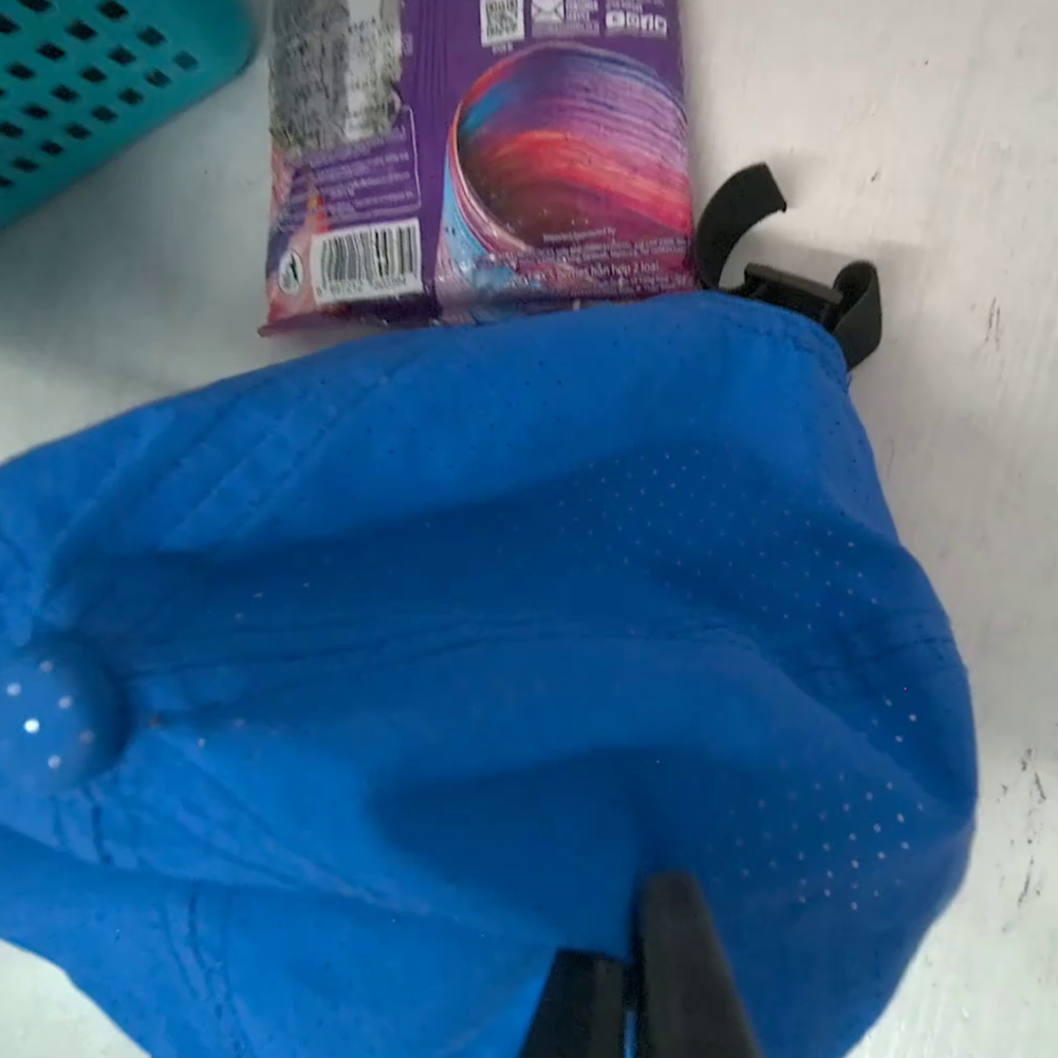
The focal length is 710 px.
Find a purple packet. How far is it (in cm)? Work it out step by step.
Pixel: (477, 53)
Endpoints: (272, 81), (682, 81)
Size in pixels = 682 - 272 = 410 px
Actual size ≈ 12.0 cm
Distance = focal length · actual size / size in pixels = 710 · 12.0 / 410 = 20.8 cm
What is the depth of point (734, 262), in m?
0.200
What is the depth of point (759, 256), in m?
0.199
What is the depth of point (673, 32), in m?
0.201
